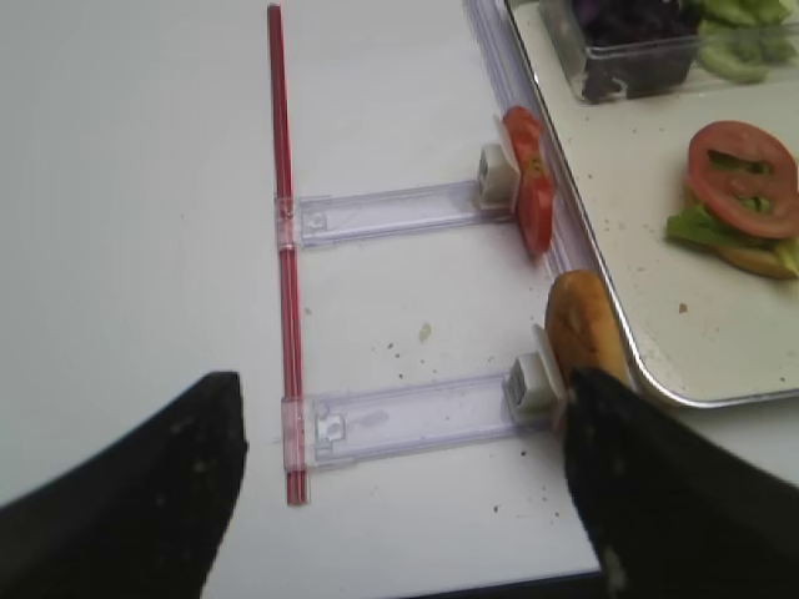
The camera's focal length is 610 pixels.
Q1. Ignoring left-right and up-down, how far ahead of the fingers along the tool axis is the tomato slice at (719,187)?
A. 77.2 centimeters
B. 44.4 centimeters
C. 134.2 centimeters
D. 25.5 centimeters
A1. D

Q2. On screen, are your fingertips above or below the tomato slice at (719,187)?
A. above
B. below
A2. B

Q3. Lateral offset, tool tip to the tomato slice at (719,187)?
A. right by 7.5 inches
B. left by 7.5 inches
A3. A

